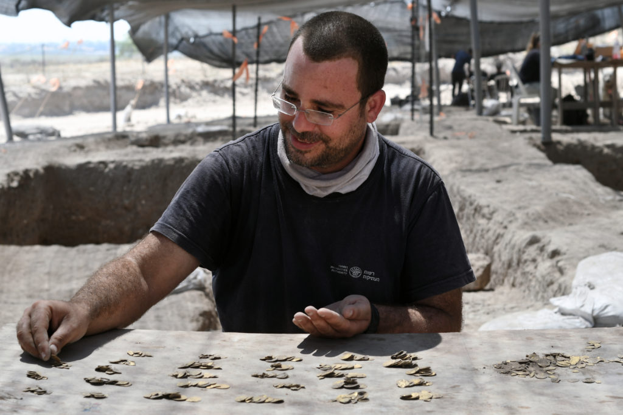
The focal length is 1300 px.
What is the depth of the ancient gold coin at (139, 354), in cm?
192.5
